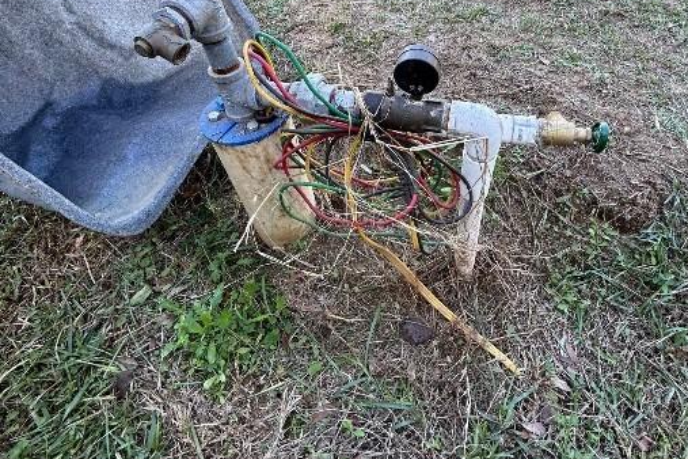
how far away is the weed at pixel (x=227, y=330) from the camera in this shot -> 39.4 inches
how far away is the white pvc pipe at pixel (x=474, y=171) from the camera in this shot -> 35.4 inches
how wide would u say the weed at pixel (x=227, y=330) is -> 7.8 inches
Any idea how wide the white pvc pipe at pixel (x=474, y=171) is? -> 1.6 inches
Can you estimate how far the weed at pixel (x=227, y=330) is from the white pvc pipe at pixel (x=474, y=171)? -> 17.5 inches
